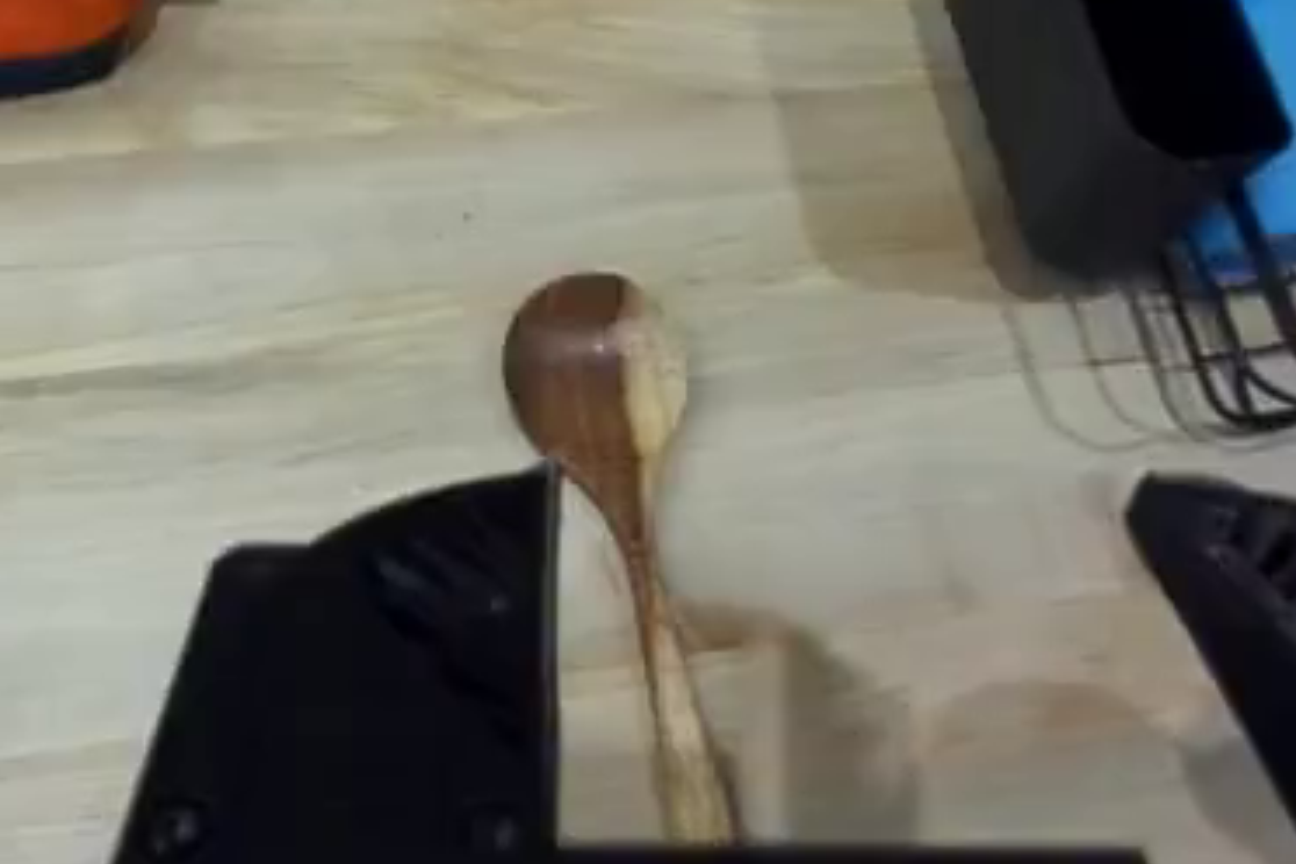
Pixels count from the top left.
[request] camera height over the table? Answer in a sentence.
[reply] The camera is 458mm above the table.
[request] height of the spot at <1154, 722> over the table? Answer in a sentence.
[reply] Relative to the table, the height of the spot at <1154, 722> is 0mm.
